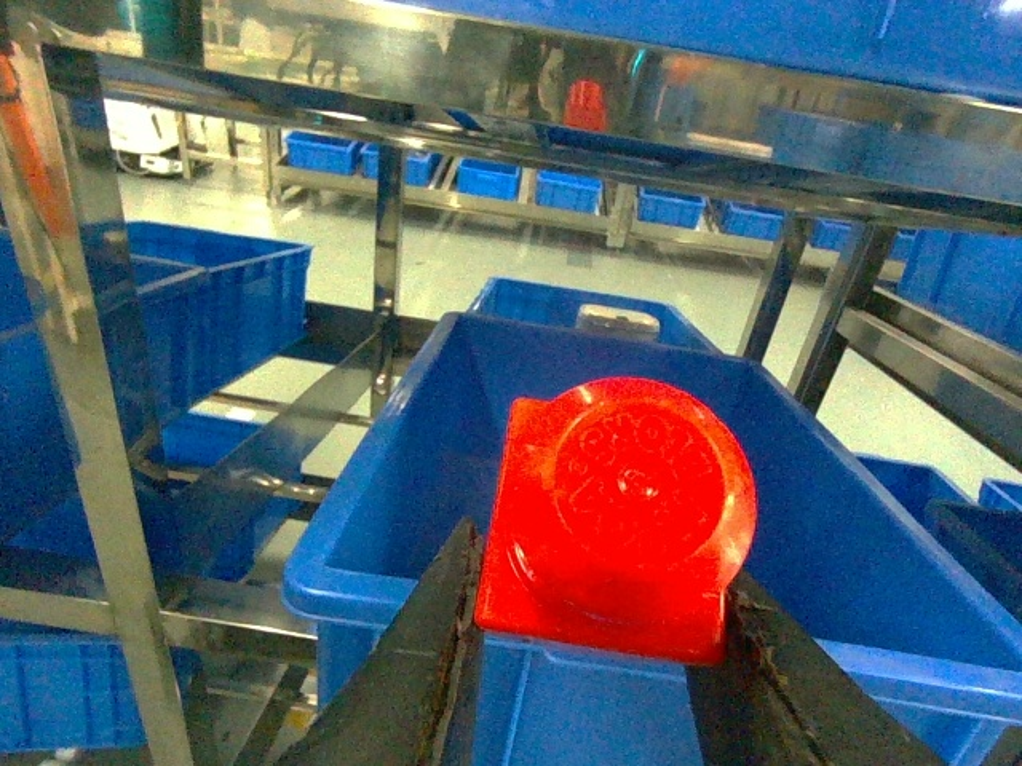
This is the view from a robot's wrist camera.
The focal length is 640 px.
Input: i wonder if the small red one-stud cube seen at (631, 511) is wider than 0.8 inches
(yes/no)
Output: yes
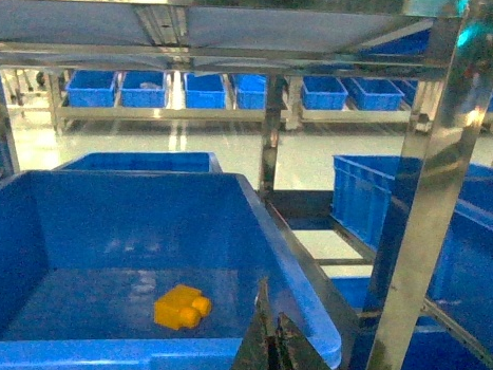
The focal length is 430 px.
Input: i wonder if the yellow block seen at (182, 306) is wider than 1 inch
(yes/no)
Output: yes
